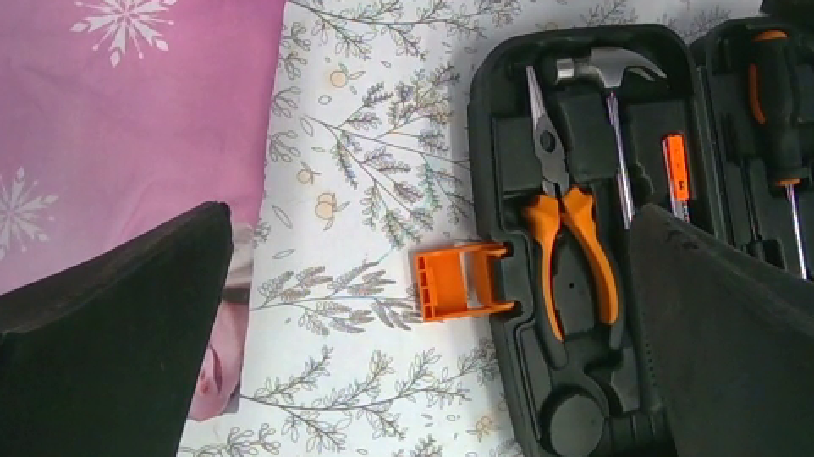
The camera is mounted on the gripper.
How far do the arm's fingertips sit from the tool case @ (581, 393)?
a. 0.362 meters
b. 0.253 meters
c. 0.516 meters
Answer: b
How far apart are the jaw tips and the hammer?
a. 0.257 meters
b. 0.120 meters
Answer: a
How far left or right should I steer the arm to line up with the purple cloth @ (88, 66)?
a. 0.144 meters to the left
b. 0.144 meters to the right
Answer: a
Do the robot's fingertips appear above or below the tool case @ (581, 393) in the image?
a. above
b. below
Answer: a
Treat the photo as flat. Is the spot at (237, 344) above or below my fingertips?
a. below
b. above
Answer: a
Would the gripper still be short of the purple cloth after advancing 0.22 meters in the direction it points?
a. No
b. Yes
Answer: a
